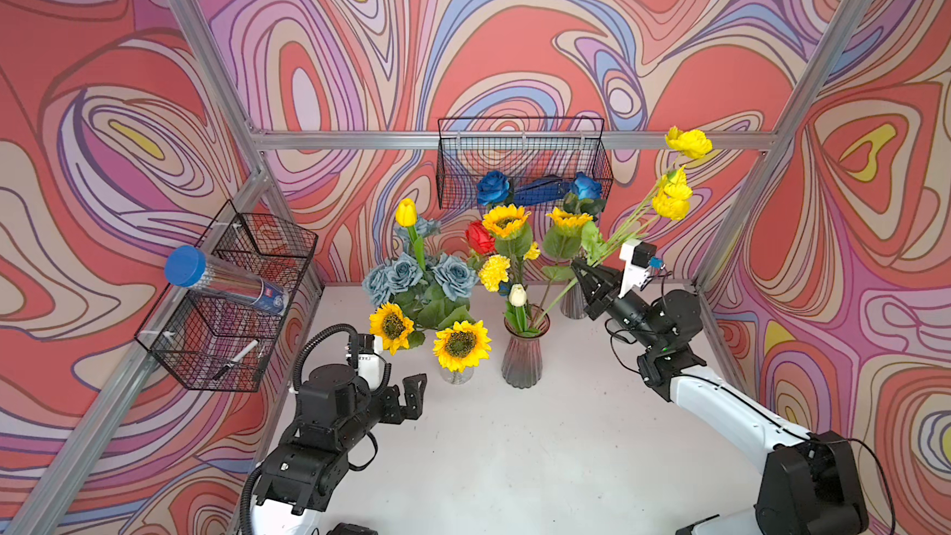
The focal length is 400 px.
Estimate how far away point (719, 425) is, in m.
0.537
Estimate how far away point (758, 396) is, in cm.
101.4
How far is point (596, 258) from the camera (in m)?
0.679
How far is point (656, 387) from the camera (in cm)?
64.0
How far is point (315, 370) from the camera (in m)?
0.525
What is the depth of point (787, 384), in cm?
90.1
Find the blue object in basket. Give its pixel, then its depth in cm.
(549, 188), 91.7 cm
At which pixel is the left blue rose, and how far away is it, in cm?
(492, 187), 75.5 cm
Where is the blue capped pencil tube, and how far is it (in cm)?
(194, 268), 62.4 cm
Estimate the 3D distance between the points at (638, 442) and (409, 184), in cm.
83.4
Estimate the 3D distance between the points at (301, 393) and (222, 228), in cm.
51.4
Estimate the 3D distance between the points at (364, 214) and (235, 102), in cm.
35.1
